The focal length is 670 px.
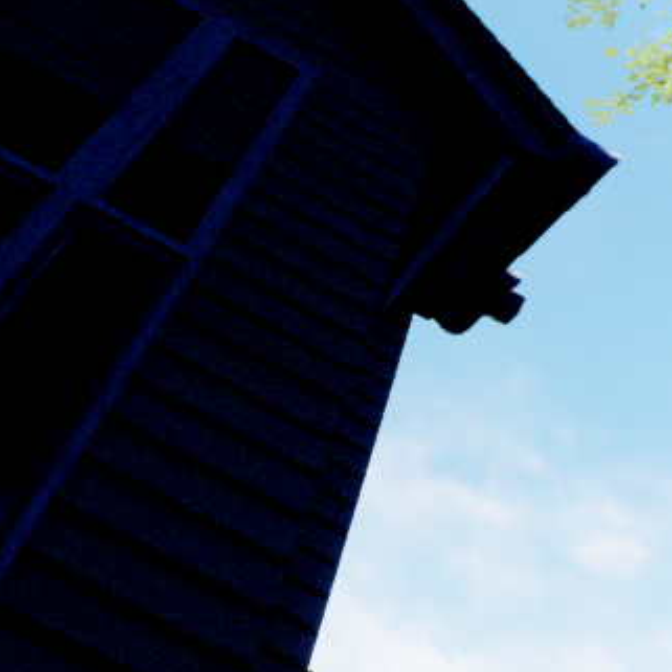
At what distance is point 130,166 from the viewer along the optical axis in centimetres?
1091

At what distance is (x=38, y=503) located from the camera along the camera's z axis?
219 cm

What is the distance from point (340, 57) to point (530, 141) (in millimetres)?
1365

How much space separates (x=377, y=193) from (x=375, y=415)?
1431mm

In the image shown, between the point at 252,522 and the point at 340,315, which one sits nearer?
the point at 252,522

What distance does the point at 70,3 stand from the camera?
4922 millimetres

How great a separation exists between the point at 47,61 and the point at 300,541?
3.70m

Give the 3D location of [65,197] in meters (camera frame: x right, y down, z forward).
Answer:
(-1.15, -0.60, 2.74)

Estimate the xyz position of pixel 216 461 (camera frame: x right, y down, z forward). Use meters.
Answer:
(-0.44, 0.44, 2.50)

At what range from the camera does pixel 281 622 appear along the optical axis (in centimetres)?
348

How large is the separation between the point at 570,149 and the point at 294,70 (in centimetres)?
163

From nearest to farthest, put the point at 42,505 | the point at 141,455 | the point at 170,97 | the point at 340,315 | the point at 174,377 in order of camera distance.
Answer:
the point at 42,505
the point at 141,455
the point at 174,377
the point at 340,315
the point at 170,97

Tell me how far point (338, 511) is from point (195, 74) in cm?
251

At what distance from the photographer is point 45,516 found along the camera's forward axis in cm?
219

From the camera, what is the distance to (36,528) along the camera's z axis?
2.16 metres

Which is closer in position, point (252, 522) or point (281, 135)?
point (252, 522)

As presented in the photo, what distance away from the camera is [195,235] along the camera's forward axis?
115 inches

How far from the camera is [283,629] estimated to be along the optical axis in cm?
347

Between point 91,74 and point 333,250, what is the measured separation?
2767 millimetres

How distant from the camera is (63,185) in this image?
2.76m

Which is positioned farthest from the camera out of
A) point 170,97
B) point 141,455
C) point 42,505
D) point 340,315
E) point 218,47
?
point 218,47

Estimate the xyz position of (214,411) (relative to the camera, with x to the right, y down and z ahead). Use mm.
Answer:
(-464, 267, 2583)

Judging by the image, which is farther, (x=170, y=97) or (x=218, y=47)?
(x=218, y=47)
